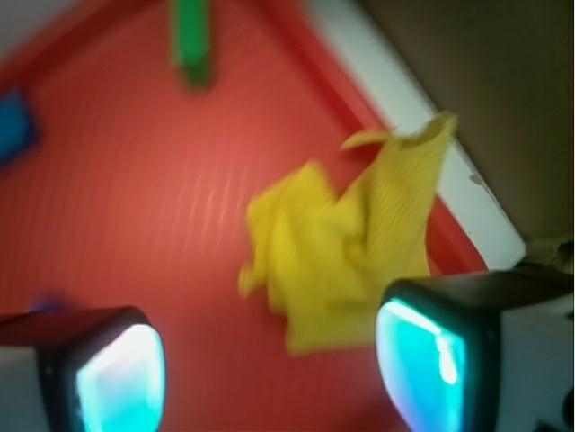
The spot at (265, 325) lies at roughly 0.172m from the camera.
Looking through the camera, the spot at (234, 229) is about 0.176m away.
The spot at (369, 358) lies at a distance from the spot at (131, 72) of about 0.229m.
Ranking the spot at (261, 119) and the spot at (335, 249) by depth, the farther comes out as the spot at (261, 119).
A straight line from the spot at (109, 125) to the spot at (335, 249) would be 0.154m long.
